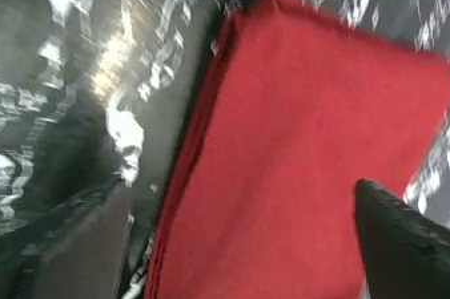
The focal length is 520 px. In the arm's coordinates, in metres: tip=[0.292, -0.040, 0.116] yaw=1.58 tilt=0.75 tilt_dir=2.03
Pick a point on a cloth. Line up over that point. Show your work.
Cloth: at (312, 106)
Spot straight below the gripper: (86, 61)
Error right in the image ≈ 0.135 m
Error up in the image ≈ -0.070 m
Image right, in the arm's axes = (cos(yaw), sin(yaw)) = (cos(1.58), sin(1.58)) = (-0.009, 1.000)
Image up, in the arm's axes = (-sin(yaw), cos(yaw)) = (-1.000, -0.009)
Move = error right * image right + error up * image up = 0.135 * (-0.009, 1.000) + (-0.070) * (-1.000, -0.009) = (0.069, 0.136) m
New position = tip + move = (0.292, -0.040) + (0.069, 0.136) = (0.361, 0.096) m
Distance to move = sqrt(0.069^2 + 0.136^2) = 0.153 m
Already lined up (within 0.02 m)? 0.153 >= 0.02, so no
